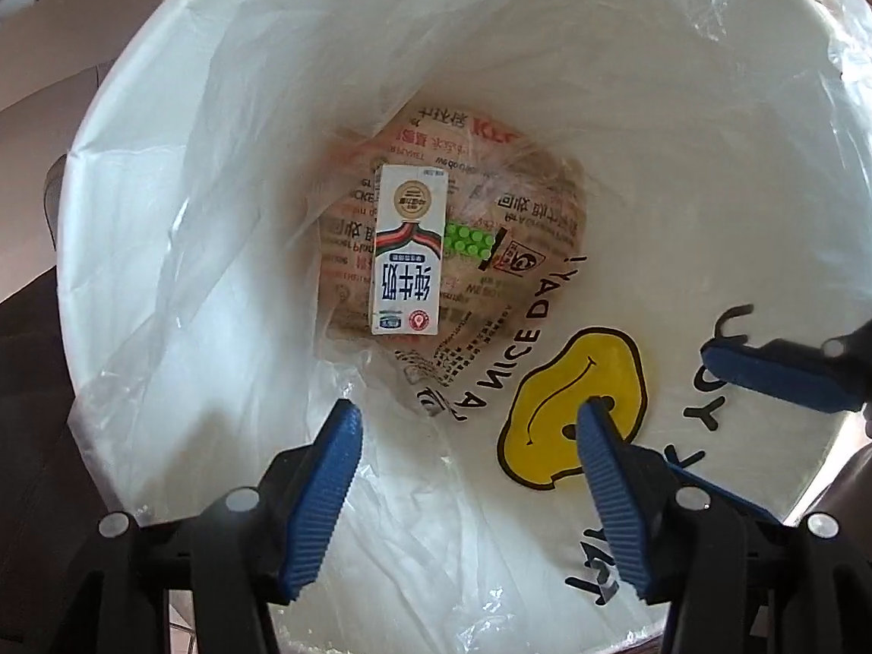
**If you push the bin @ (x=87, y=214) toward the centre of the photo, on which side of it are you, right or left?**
left

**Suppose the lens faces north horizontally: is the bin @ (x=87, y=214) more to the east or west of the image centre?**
west

